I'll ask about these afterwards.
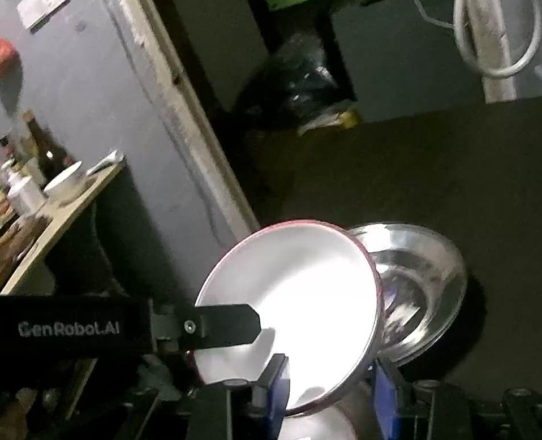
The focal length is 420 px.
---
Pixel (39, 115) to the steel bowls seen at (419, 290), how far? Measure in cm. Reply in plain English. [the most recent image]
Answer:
They're about 116.6 cm apart.
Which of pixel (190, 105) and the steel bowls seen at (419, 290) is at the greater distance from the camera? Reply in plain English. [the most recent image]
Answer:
Pixel (190, 105) is further.
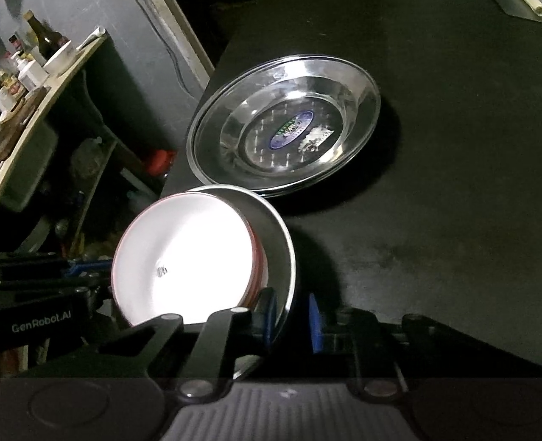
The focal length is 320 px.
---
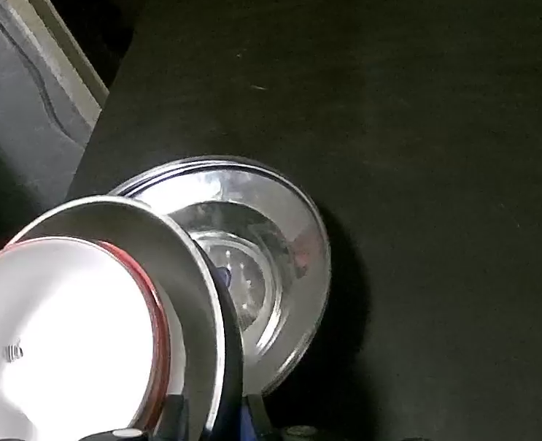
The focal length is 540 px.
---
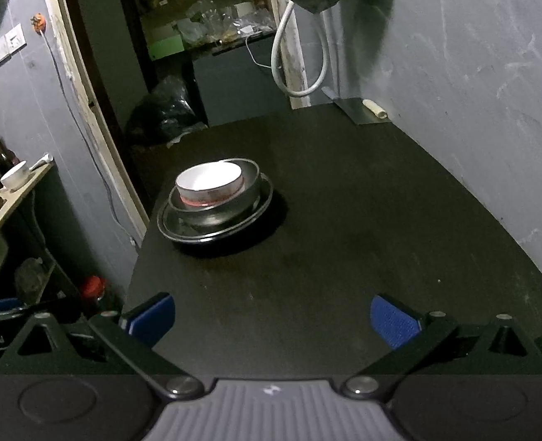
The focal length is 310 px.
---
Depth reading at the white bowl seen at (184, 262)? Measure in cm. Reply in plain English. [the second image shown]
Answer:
Depth: 16.5 cm.
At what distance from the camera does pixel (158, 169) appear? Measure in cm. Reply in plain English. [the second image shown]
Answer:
I'd estimate 120.2 cm.
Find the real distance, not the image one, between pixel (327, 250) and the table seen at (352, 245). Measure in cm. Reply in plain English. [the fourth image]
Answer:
roughly 3.0 cm
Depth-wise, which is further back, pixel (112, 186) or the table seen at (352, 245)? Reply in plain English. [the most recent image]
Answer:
It's pixel (112, 186).
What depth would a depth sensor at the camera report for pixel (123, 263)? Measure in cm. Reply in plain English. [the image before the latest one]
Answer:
Estimated at 15.6 cm.
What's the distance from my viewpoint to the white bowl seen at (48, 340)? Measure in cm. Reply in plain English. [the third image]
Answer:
Looks like 15.3 cm.
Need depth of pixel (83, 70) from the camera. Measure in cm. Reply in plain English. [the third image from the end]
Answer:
Its depth is about 80.8 cm.
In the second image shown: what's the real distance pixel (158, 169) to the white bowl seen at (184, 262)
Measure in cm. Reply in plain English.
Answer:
~113.7 cm
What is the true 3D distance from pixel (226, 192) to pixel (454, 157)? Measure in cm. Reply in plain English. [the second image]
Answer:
I'd say 16.9 cm.
